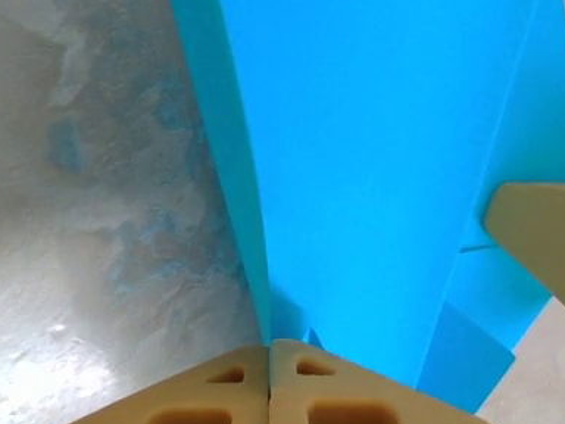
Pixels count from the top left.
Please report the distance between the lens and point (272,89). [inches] It's about 4.2 in away.
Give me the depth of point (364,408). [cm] About 7.4 cm.
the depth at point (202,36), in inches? The depth is 4.1 in.
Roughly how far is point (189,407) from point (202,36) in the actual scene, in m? Somewhere around 0.064 m.
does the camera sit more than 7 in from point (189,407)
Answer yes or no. No.
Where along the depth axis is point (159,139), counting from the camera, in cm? It's about 12.5 cm away.
